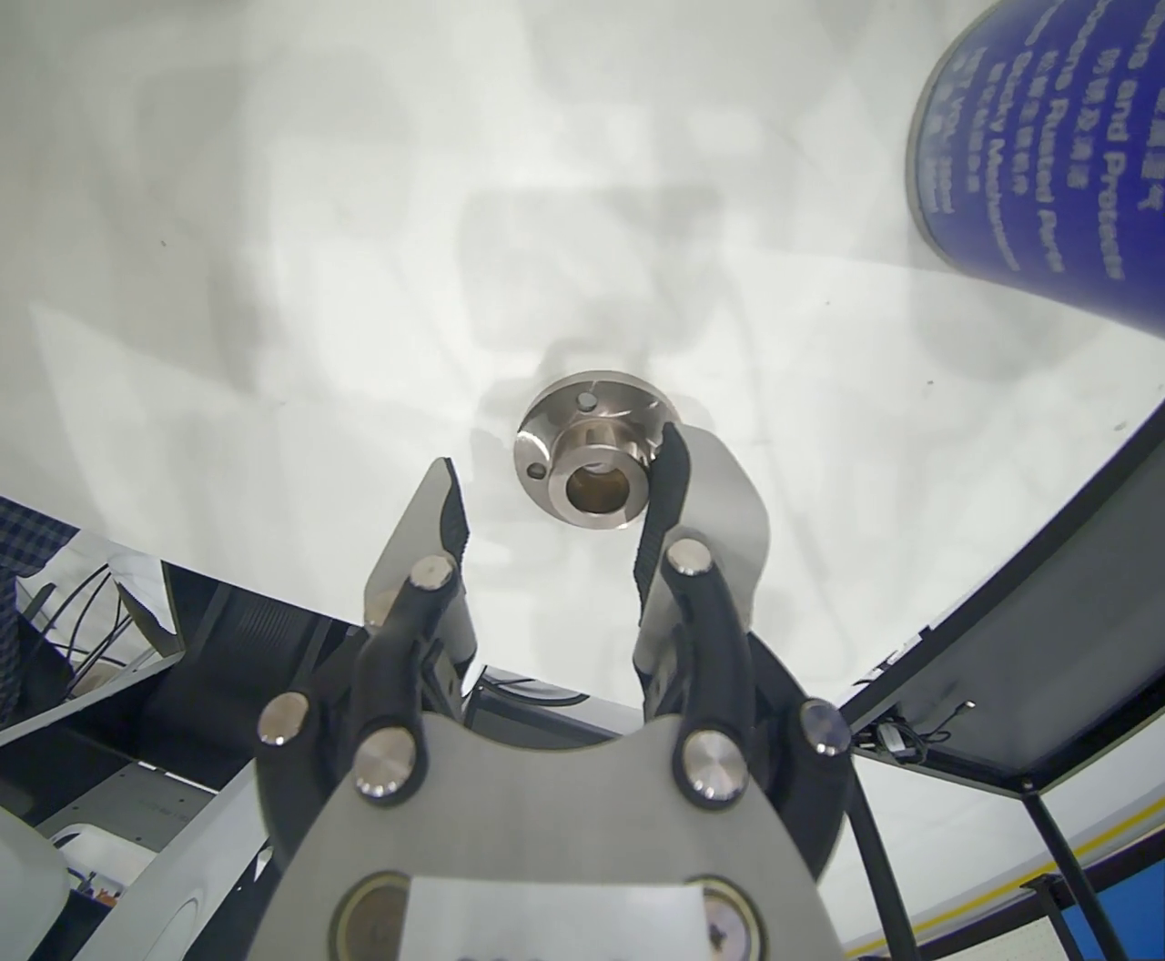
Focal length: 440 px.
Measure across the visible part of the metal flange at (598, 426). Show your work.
True size: about 4.8 cm
Opposite edges: (561, 521), (620, 372)
Apparent size = sqrt((620 - 561)^2 + (521 - 372)^2) = 160 px
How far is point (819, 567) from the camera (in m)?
0.162
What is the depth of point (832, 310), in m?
0.115
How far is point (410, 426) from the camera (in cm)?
15.0
